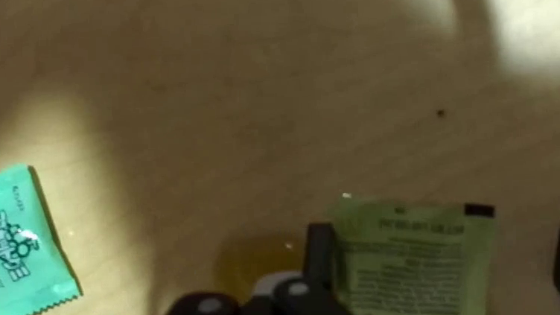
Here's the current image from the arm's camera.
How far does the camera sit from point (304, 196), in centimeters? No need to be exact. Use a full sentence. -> The picture puts point (304, 196) at a depth of 19 cm.
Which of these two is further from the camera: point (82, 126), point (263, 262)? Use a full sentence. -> Out of point (82, 126) and point (263, 262), the one further from the camera is point (82, 126).
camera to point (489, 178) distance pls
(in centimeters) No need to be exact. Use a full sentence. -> Measured from the camera, point (489, 178) is 17 cm away.
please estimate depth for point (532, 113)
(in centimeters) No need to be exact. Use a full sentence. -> Seen from the camera, point (532, 113) lies at a depth of 17 cm.
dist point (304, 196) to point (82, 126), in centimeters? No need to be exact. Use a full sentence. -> The 3D distance between point (304, 196) and point (82, 126) comes to 10 cm.
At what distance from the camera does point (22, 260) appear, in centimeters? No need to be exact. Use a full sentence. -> The depth of point (22, 260) is 22 cm.
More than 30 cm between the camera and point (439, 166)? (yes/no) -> no
